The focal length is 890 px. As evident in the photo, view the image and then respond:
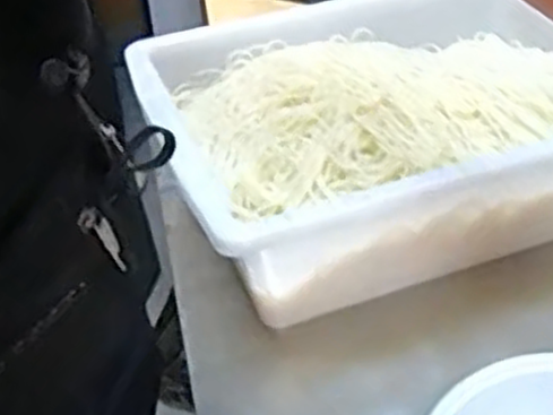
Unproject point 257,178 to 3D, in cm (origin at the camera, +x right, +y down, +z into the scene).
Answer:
(-1.5, -2.4, 72.7)

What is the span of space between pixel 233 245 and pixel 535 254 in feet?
0.905

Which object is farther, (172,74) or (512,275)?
(172,74)

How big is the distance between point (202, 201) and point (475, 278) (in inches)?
9.52

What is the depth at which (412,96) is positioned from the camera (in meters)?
0.762

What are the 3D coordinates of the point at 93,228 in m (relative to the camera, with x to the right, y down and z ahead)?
(-0.094, 0.011, 0.468)

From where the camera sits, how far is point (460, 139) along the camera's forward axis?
749 mm

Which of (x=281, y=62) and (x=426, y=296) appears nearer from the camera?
(x=426, y=296)

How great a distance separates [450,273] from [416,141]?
0.114 meters

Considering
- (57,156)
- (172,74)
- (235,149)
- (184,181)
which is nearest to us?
(57,156)

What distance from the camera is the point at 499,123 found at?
2.468 feet

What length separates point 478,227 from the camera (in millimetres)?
718

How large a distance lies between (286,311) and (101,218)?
0.866 feet

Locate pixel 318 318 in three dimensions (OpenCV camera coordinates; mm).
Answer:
(34, 90, 724)

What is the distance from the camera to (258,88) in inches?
30.86

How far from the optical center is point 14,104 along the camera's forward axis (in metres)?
0.448

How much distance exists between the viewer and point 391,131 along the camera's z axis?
737 mm

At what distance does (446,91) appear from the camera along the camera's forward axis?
0.765 meters

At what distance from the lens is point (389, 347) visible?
690 millimetres

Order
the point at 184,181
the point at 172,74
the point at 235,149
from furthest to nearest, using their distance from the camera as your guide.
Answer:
1. the point at 172,74
2. the point at 235,149
3. the point at 184,181

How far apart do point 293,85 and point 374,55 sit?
0.087 m

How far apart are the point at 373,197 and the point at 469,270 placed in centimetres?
14.2

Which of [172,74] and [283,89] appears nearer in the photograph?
[283,89]
